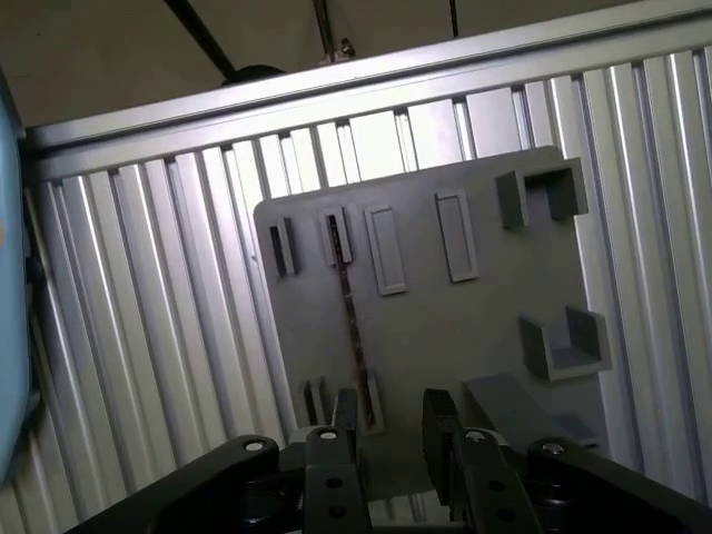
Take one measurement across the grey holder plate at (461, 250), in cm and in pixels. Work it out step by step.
Physical span: about 20.6 cm
Opposite edges: (284, 357), (585, 298)
Apparent span = sqrt((585 - 284)^2 + (357 - 298)^2) = 307 px
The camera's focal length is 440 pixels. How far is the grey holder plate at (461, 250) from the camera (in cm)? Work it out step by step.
Distance from the camera = focal length * physical span / apparent span = 440 * 20.6 / 307 = 29.5 cm
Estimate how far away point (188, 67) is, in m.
1.07
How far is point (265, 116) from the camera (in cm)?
29.2
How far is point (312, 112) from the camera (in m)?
0.29
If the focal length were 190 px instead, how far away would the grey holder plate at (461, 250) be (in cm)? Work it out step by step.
Distance from the camera = focal length * physical span / apparent span = 190 * 20.6 / 307 = 12.7 cm
